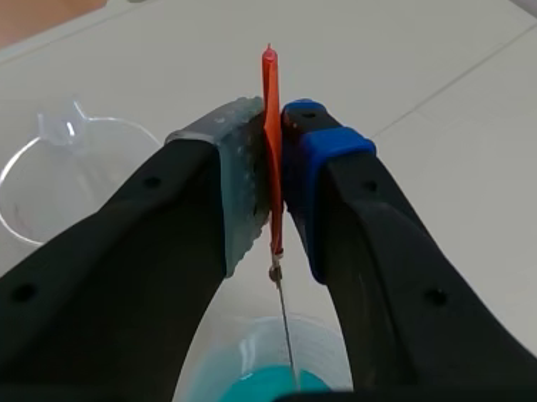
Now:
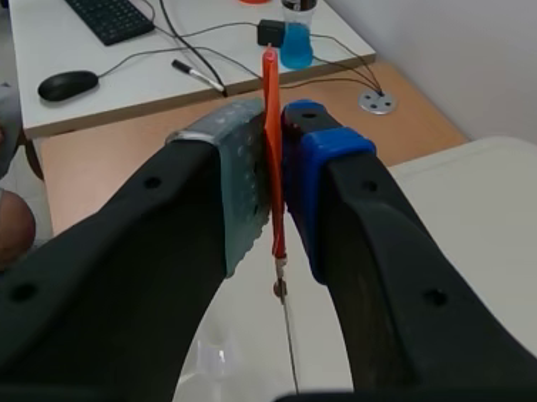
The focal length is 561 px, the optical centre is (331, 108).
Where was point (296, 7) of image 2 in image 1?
out of view
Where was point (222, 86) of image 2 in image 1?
out of view
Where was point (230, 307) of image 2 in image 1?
[81, 103]
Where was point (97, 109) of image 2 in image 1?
out of view
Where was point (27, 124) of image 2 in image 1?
out of view
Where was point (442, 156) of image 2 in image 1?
out of view
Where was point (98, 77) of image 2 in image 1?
out of view
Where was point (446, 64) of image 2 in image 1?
out of view
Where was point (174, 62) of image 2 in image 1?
out of view
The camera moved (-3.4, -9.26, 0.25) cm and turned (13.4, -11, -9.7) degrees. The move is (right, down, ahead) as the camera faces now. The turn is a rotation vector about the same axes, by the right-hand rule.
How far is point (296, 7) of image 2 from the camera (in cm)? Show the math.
In image 1: out of view, so can't triangulate
Depth ≈ 105.6 cm
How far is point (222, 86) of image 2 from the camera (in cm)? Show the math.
In image 1: out of view, so can't triangulate
Depth ≈ 106.7 cm
